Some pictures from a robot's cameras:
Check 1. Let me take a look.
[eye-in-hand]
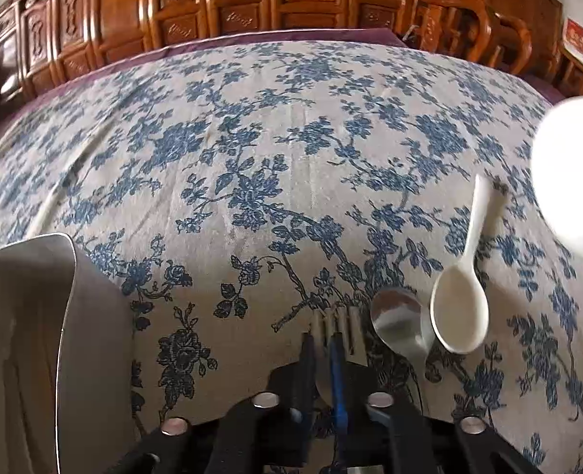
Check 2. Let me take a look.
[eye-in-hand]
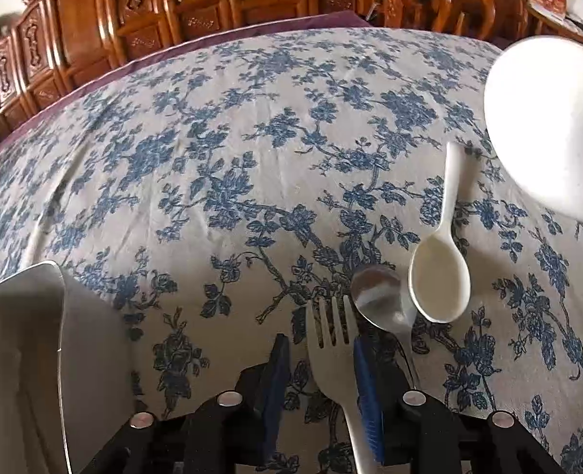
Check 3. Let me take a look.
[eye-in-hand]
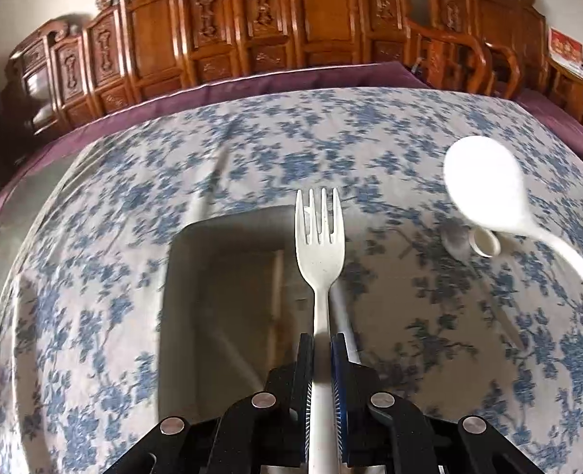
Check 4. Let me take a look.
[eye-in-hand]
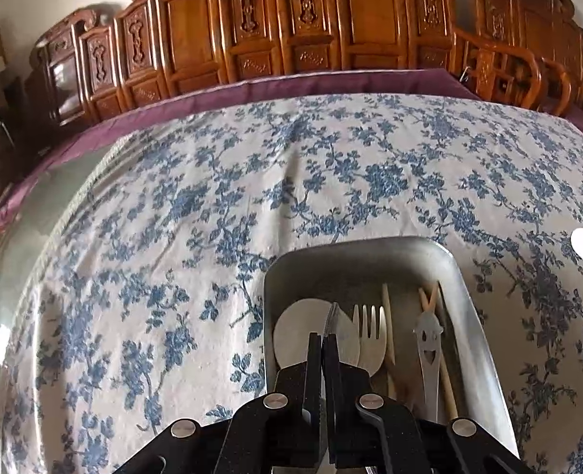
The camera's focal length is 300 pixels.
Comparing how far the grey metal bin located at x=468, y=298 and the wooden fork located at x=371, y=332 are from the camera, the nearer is the grey metal bin.
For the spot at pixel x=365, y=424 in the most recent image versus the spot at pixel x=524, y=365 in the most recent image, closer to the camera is the spot at pixel x=365, y=424 in the most recent image.
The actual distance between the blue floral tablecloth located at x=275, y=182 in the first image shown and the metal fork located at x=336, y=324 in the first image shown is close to 101 mm.
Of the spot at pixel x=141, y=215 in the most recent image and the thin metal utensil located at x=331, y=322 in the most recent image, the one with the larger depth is the spot at pixel x=141, y=215 in the most recent image.
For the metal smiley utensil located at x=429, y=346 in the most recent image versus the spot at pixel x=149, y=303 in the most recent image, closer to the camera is the metal smiley utensil located at x=429, y=346 in the most recent image.
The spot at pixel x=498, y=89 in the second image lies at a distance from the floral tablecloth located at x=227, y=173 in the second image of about 170 mm.
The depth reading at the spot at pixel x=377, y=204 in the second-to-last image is 307 mm.
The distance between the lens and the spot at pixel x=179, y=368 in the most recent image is 198 mm.
